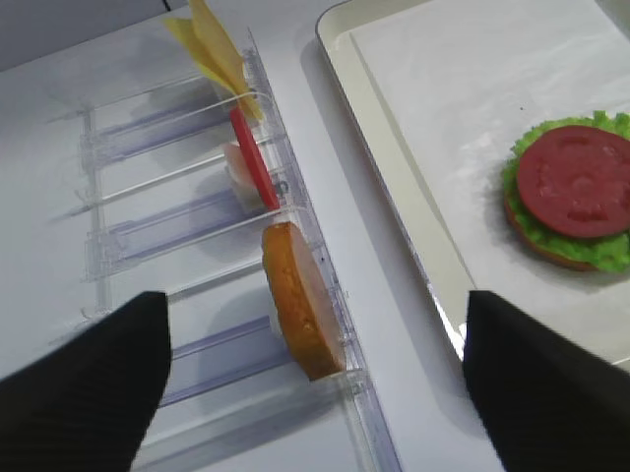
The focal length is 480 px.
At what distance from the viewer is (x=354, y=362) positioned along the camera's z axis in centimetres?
31.8

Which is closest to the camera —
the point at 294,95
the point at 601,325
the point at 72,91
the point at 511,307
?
the point at 511,307

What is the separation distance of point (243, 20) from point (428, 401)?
394mm

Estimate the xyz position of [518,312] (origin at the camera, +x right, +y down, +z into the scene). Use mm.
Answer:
(44, 21, 105)

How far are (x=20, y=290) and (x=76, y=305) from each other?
5.5 centimetres

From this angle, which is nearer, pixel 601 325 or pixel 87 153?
pixel 601 325

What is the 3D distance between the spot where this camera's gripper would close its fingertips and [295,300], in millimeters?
122

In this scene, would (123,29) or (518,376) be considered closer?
(518,376)

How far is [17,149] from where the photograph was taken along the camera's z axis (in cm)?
46.4

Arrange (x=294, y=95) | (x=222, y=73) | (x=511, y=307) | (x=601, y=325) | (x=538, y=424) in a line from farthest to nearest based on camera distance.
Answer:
1. (x=294, y=95)
2. (x=222, y=73)
3. (x=601, y=325)
4. (x=511, y=307)
5. (x=538, y=424)

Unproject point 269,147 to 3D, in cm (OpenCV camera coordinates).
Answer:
(-4.0, -5.7, 41.3)

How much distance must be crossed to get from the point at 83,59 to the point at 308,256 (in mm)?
362

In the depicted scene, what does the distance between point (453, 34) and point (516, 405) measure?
0.400 m

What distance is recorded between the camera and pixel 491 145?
14.71 inches

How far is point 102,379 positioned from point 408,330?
26.1cm

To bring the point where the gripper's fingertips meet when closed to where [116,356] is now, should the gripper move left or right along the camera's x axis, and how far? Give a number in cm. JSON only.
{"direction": "left", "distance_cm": 3.9}

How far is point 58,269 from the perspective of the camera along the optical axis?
39.3 cm

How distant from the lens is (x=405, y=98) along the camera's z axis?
1.341 ft

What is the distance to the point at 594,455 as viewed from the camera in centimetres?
6.9

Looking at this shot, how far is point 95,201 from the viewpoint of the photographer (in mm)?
419

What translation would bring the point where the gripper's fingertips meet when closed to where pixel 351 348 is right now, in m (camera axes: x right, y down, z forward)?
(0.023, 0.062, 0.201)

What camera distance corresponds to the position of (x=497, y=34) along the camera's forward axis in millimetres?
423

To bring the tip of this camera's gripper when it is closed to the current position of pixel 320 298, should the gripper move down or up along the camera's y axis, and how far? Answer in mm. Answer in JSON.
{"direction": "down", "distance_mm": 22}

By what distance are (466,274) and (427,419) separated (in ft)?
0.320

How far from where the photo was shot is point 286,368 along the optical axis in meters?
0.325

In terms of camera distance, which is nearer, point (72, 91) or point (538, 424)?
point (538, 424)

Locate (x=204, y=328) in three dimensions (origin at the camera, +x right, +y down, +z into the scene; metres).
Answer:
(-0.081, 0.083, 0.348)
